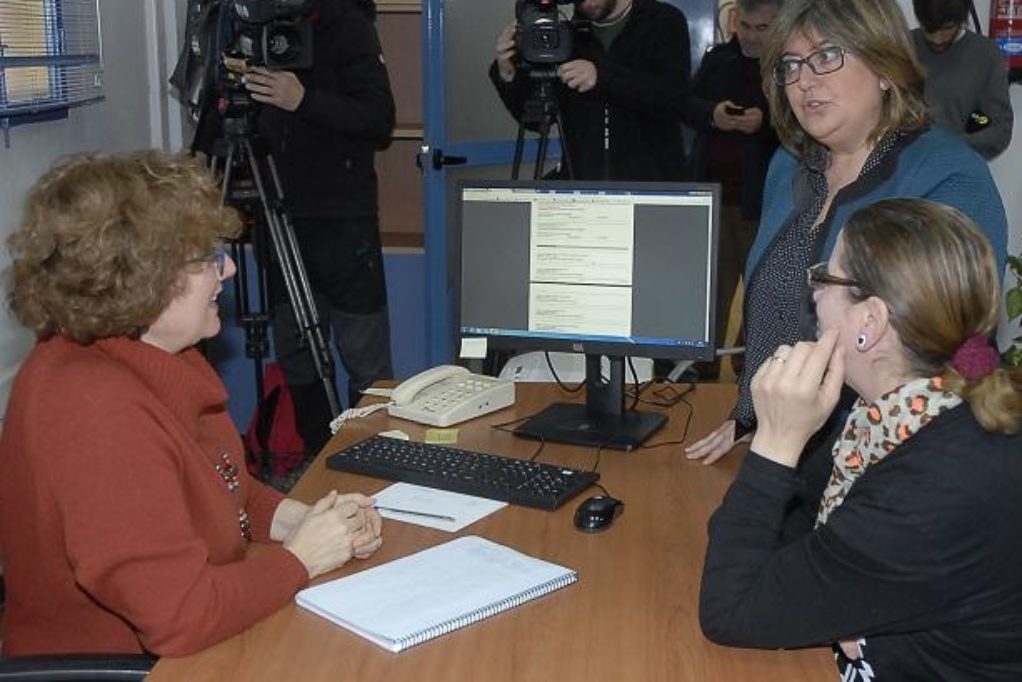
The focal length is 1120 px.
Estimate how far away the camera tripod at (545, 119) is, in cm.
312.1
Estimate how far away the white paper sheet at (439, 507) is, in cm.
167.4
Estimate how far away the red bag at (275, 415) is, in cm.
310.9
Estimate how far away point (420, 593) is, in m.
1.370
